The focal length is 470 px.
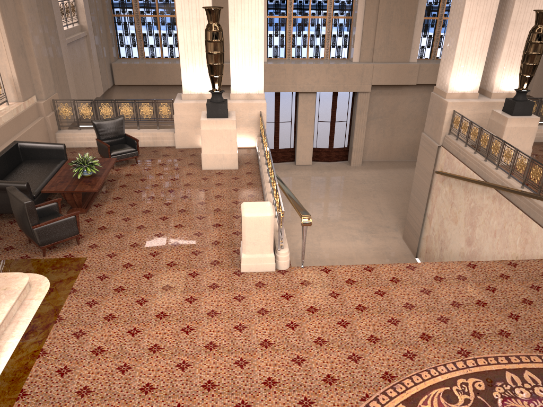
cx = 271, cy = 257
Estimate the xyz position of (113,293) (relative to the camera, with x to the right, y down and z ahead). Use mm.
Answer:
(-1883, 433, 5577)

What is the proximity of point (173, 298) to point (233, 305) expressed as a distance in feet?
2.41

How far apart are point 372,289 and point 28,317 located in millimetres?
3974

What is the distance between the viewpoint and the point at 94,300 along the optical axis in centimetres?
546

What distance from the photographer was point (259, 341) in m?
4.89

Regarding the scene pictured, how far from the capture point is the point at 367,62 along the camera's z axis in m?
16.2

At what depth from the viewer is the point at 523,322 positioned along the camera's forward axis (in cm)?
521

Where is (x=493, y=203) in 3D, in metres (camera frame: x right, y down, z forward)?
(4.04, -0.97, 8.52)

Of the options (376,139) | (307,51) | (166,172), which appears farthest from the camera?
(376,139)

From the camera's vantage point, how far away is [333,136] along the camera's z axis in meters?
17.6

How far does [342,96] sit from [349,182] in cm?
319

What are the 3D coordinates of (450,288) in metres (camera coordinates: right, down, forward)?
(2.21, 0.39, 5.76)

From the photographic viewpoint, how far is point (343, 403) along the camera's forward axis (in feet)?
13.7

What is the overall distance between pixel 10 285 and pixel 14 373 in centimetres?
137

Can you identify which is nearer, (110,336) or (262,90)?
(110,336)

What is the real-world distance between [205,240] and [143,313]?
5.76 ft

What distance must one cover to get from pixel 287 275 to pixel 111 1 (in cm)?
1377

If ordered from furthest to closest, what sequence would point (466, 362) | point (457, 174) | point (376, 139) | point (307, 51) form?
point (376, 139), point (307, 51), point (457, 174), point (466, 362)

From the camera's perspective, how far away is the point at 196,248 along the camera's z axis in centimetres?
650

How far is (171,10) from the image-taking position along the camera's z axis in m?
15.5

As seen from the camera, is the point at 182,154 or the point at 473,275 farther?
the point at 182,154

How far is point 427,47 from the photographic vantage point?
55.0 ft

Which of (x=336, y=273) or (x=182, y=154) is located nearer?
(x=336, y=273)
